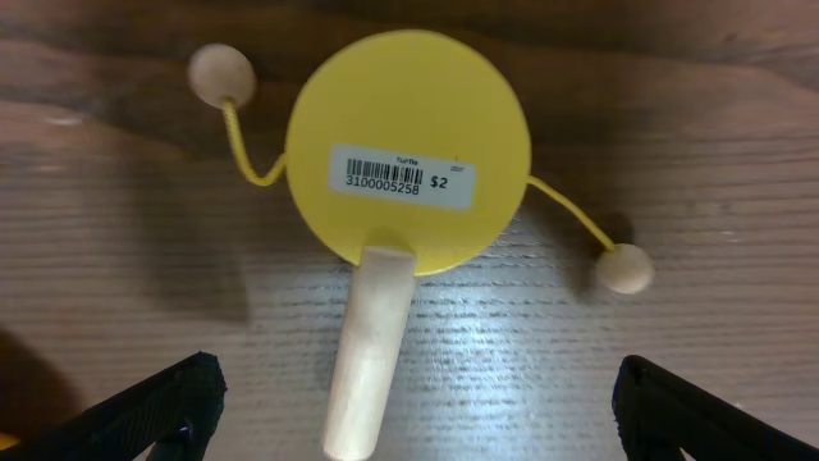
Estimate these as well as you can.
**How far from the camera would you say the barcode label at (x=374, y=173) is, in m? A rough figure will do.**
approximately 0.08 m

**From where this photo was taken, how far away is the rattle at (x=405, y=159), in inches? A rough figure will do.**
approximately 3 in

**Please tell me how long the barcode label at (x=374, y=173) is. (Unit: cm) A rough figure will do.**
approximately 3 cm

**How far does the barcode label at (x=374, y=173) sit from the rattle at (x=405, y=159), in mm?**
approximately 7 mm

